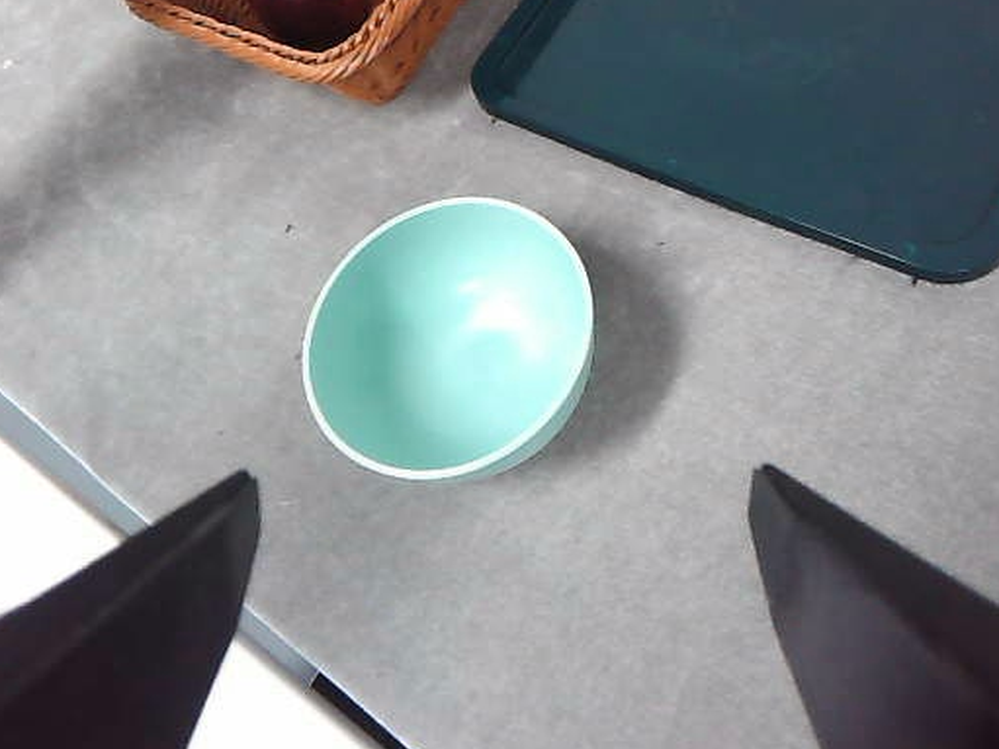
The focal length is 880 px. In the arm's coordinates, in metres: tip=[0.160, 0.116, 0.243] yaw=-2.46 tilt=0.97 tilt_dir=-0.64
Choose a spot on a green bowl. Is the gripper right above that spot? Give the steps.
Green bowl: pixel (448, 337)
Going straight down, the gripper lands at: (722, 703)
Offset right in the picture ≈ -0.100 m
Offset up in the picture ≈ 0.150 m
Picture right, in the arm's axes = (cos(yaw), sin(yaw)) = (cos(-2.46), sin(-2.46)) = (-0.777, -0.630)
Picture up, in the arm's axes = (-sin(yaw), cos(yaw)) = (0.630, -0.777)
Move = offset right · picture right + offset up · picture up = -0.100 · (-0.777, -0.630) + 0.150 · (0.630, -0.777) = (0.172, -0.054) m
Goal = tip + move = (0.160, 0.116) + (0.172, -0.054) = (0.332, 0.062) m
Distance to move = √(0.172² + (-0.054)²) = 0.180 m
Lined up (within 0.02 m)? 0.180 ≥ 0.02, so no
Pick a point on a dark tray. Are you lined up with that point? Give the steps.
Dark tray: pixel (804, 75)
Going straight down, the gripper lands at: (722, 703)
Offset right in the picture ≈ 0.070 m
Offset up in the picture ≈ 0.260 m
Picture right, in the arm's axes = (cos(yaw), sin(yaw)) = (cos(-2.46), sin(-2.46)) = (-0.777, -0.630)
Picture up, in the arm's axes = (-sin(yaw), cos(yaw)) = (0.630, -0.777)
Move = offset right · picture right + offset up · picture up = 0.070 · (-0.777, -0.630) + 0.260 · (0.630, -0.777) = (0.109, -0.246) m
Goal = tip + move = (0.160, 0.116) + (0.109, -0.246) = (0.269, -0.130) m
Distance to move = √(0.109² + (-0.246)²) = 0.269 m
Lined up (within 0.02 m)? 0.269 ≥ 0.02, so no
